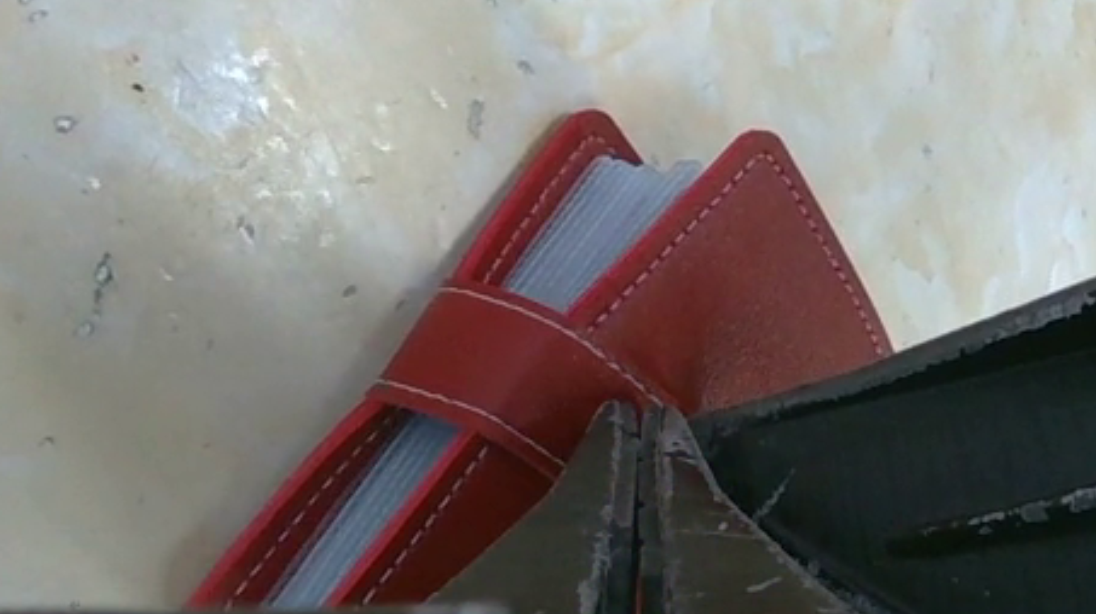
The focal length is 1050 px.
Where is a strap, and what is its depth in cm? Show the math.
Position in the image: (497, 368)
Edge pixels: (498, 444), (558, 315)
Size in the image = sqrt((558 - 498)**2 + (444 - 315)**2) = 142 px
Physical size ~ 2.0 cm
Depth = focal length * physical size / size in the image = 1050 * 2.0 / 142 = 14.8 cm
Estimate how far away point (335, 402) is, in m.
0.154
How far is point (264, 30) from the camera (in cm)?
14.6
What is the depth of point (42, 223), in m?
0.129
